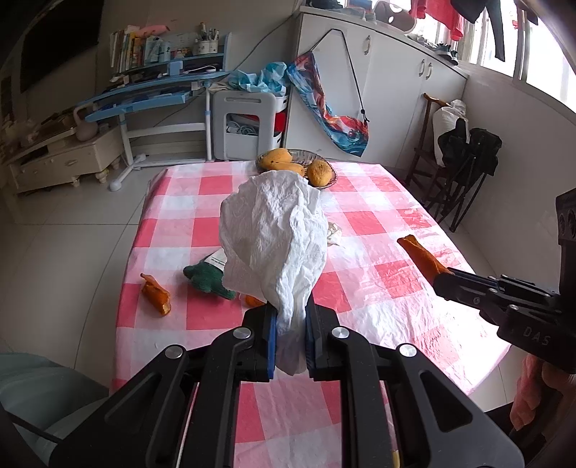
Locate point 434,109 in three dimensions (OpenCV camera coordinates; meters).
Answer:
(0.966, -0.811, 1.038)

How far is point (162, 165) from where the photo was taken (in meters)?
1.242

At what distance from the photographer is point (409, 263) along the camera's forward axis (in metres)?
0.277

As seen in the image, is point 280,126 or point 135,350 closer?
point 135,350

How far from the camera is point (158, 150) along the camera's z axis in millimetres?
1336

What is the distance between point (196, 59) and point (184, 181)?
112.1 centimetres

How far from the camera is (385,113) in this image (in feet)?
3.628

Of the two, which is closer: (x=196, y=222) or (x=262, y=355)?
(x=262, y=355)

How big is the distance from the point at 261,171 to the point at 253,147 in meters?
0.864

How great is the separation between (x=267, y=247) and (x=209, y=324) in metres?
0.136

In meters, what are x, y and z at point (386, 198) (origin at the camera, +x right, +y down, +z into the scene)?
(0.194, -0.069, 0.395)

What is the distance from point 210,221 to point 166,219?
6.7cm

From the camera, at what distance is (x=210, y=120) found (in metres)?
1.089

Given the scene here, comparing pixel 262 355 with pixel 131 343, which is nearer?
pixel 262 355

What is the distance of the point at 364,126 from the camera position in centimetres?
112.4

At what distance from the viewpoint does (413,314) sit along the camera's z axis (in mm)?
217

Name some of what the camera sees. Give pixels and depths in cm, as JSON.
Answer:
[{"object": "folded dark chair", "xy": [464, 170], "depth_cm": 85.2}, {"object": "crumpled white tissue", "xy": [275, 239], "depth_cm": 10.1}]

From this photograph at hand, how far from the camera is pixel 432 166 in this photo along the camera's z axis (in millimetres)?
1095
